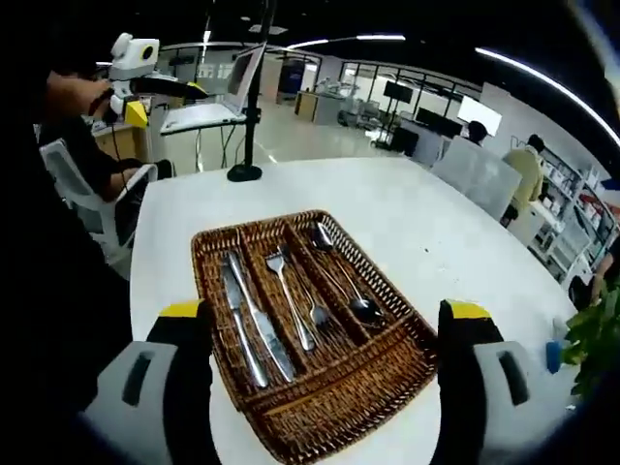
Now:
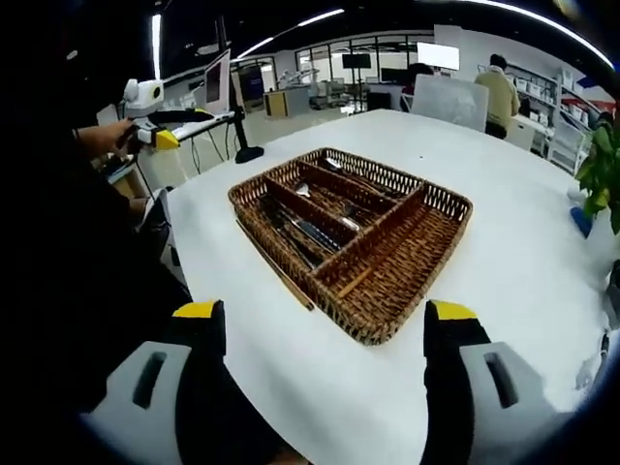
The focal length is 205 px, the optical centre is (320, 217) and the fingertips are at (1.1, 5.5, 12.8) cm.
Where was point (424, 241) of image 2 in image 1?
[380, 377]
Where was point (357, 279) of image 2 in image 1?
[294, 402]
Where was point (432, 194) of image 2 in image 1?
[415, 325]
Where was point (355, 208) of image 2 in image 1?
[325, 315]
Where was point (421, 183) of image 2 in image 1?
[409, 313]
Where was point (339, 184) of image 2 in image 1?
[318, 278]
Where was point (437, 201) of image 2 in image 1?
[416, 332]
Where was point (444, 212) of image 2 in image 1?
[418, 344]
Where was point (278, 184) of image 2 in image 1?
[250, 251]
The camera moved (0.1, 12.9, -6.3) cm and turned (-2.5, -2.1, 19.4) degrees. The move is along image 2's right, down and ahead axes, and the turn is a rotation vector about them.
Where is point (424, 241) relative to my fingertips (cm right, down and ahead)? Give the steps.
In image 1: (380, 377)
Lens distortion: too large to triangulate
Depth ≈ 26.5 cm
Right of the camera ≈ 15.0 cm
Down from the camera ≈ 3.5 cm
Offset = (right, down, depth) - fingertips = (15.0, 3.5, 26.5) - (1.1, 5.5, 12.8) = (13.9, -2.0, 13.7) cm
Between the fingers? no
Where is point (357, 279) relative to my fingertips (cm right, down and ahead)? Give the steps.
In image 1: (294, 402)
Lens distortion: too large to triangulate
Depth ≈ 22.9 cm
Right of the camera ≈ 4.4 cm
Down from the camera ≈ 7.3 cm
Offset = (right, down, depth) - fingertips = (4.4, 7.3, 22.9) - (1.1, 5.5, 12.8) = (3.3, 1.8, 10.1) cm
Between the fingers? no
